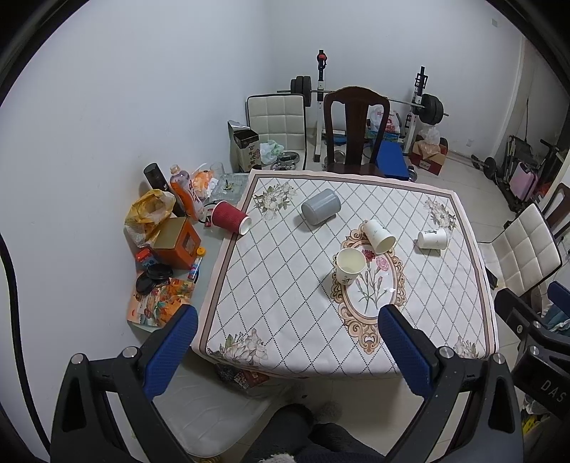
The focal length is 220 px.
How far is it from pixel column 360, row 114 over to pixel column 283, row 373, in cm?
roughly 136.9 cm

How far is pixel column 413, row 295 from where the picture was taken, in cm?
It's about 52.3 cm away.

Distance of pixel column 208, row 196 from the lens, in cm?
That's 78.6 cm.

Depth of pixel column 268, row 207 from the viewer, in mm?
748 mm, roughly.

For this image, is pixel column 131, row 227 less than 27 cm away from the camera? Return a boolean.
False

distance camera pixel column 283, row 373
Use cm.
Approximately 46.9 cm.

